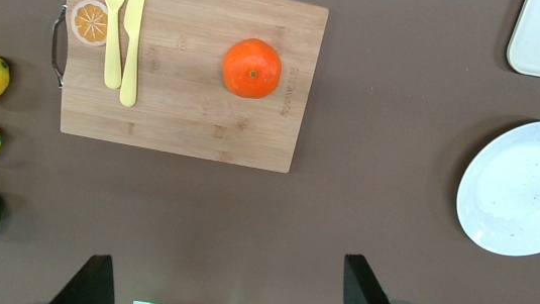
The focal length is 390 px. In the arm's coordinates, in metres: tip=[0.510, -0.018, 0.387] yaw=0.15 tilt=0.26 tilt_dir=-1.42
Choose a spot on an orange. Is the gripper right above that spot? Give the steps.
Orange: pixel (252, 66)
Where the gripper would land: (244, 74)
Gap right in the image ≈ 0.011 m
Gap up in the image ≈ 0.011 m
Image right, in the arm's axes = (cos(yaw), sin(yaw)) = (cos(0.15), sin(0.15)) = (0.989, 0.149)
Image up, in the arm's axes = (-sin(yaw), cos(yaw)) = (-0.149, 0.989)
Move = gap right · image right + gap up · image up = 0.011 · (0.989, 0.149) + 0.011 · (-0.149, 0.989) = (0.009, 0.013) m
Target = tip + move = (0.510, -0.018) + (0.009, 0.013) = (0.519, -0.005) m
Distance to move = √(0.009² + 0.013²) = 0.016 m
Lined up (within 0.02 m)? 0.016 < 0.02, so yes
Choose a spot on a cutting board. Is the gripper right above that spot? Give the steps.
Cutting board: pixel (185, 113)
Where the gripper would land: (244, 74)
Gap right in the image ≈ -0.085 m
Gap up in the image ≈ -0.068 m
Image right, in the arm's axes = (cos(yaw), sin(yaw)) = (cos(0.15), sin(0.15)) = (0.989, 0.149)
Image up, in the arm's axes = (-sin(yaw), cos(yaw)) = (-0.149, 0.989)
Move = gap right · image right + gap up · image up = -0.085 · (0.989, 0.149) + (-0.068) · (-0.149, 0.989) = (-0.074, -0.080) m
Target = tip + move = (0.510, -0.018) + (-0.074, -0.080) = (0.436, -0.098) m
Distance to move = √((-0.074)² + (-0.080)²) = 0.109 m
Lined up (within 0.02 m)? 0.109 ≥ 0.02, so no
